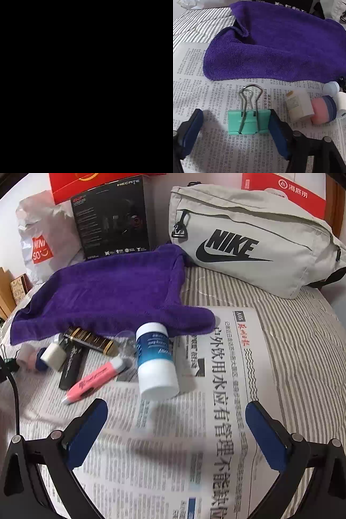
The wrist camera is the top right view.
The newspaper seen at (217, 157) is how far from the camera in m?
approximately 0.091 m
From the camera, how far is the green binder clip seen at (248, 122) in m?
approximately 0.105 m
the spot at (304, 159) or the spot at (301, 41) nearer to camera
the spot at (304, 159)
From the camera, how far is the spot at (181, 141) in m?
approximately 0.057 m
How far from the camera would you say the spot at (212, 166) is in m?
approximately 0.084 m
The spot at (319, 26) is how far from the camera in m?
approximately 0.272 m
